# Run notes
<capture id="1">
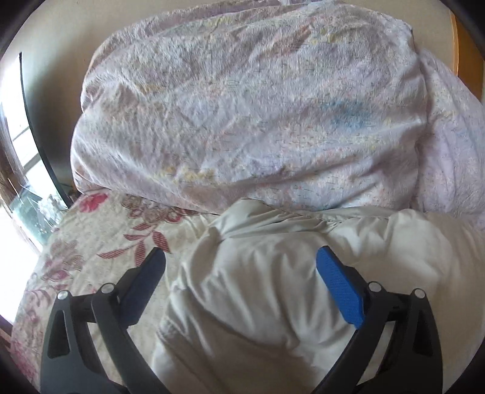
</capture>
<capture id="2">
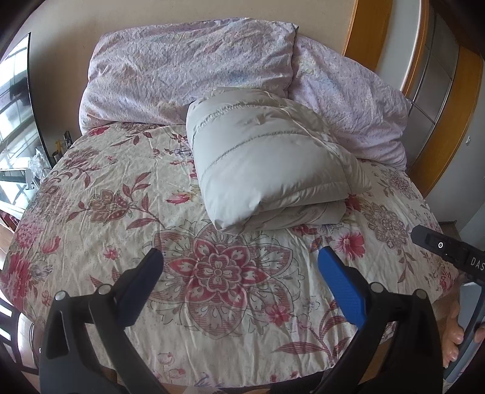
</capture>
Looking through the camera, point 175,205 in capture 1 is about 9.5 in away.
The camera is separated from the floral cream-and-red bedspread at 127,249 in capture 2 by 8.1 in.
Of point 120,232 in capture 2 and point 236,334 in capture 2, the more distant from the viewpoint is point 120,232 in capture 2.
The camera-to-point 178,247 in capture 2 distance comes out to 8.9 in.
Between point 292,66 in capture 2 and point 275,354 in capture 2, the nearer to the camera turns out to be point 275,354 in capture 2.
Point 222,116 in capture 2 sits 10.4 in from the camera.
